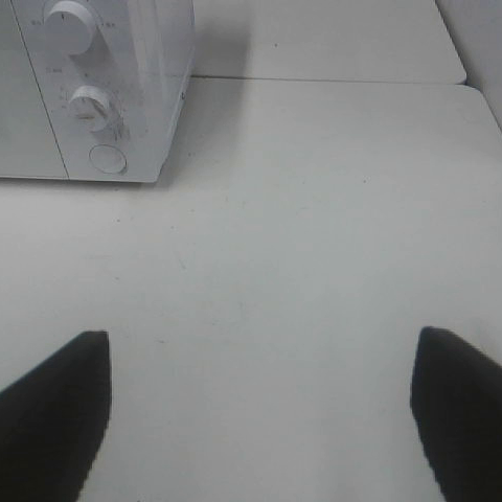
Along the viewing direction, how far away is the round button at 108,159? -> 52.3 cm.
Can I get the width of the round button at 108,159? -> 3.6 cm.
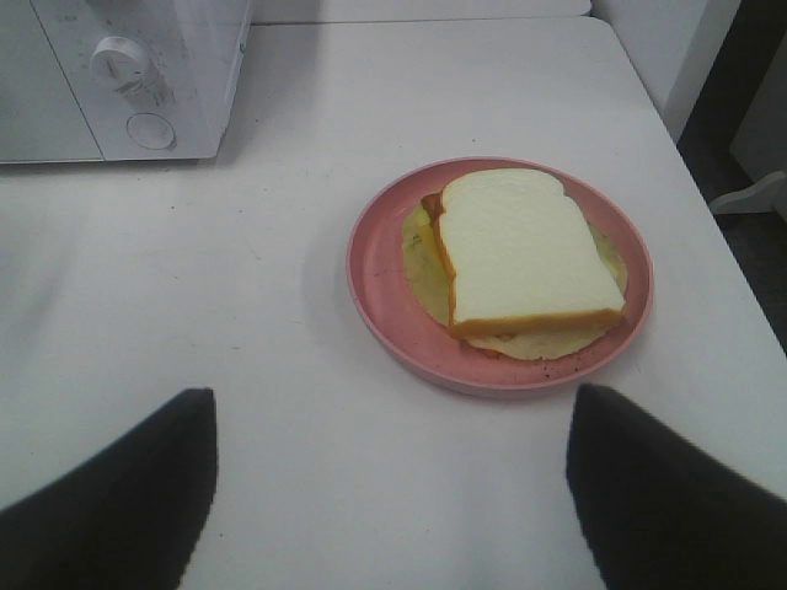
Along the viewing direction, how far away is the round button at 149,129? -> 48.9 cm.
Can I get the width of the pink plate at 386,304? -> 20.8 cm.
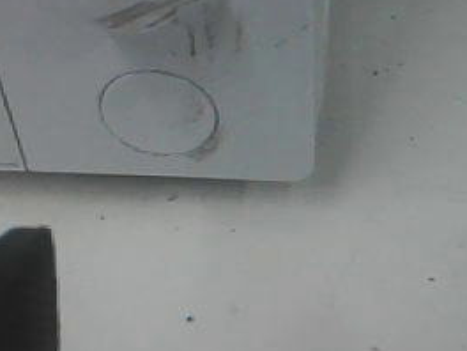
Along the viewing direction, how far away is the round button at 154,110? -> 26.4 cm.
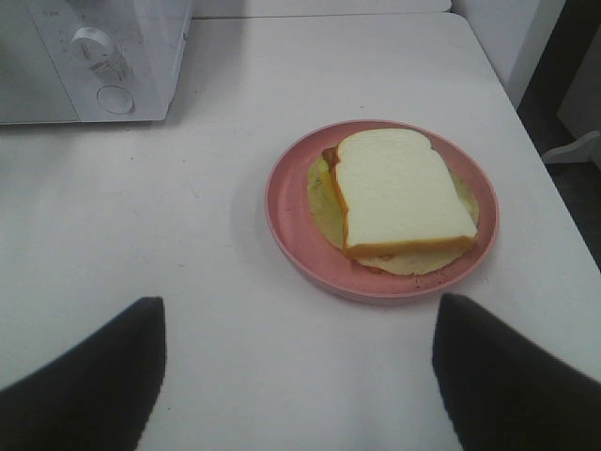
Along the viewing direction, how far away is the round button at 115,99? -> 48.9 cm.
